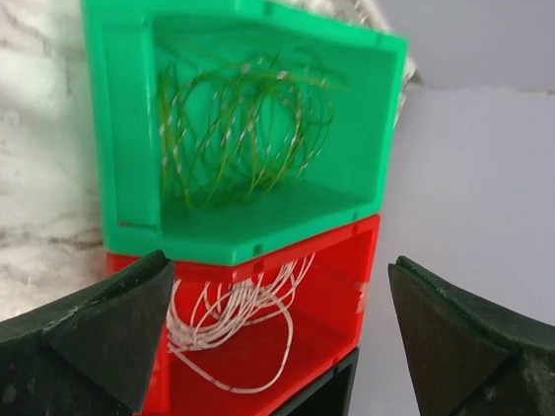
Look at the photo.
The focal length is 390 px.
Need depth of the spot at (13, 254) from the camera. A rough figure will do. Answer: 19cm
Need depth of the spot at (142, 361) from the camera. A rough figure will do. Answer: 12cm
Need depth of the spot at (434, 152) from the camera. A rough figure will do. Answer: 44cm
Need depth of the spot at (187, 253) from the camera. A rough figure will do. Answer: 19cm
Need depth of the spot at (320, 401) from the camera. A rough figure will do. Answer: 35cm
Need depth of the spot at (127, 348) from the camera. A rough figure will do. Answer: 11cm
Measure the spot at (142, 361) to the spot at (13, 254), straight line. A rough figure will do. Answer: 12cm
what is distance of the spot at (105, 228) to the camera
A rough figure will do. Answer: 19cm
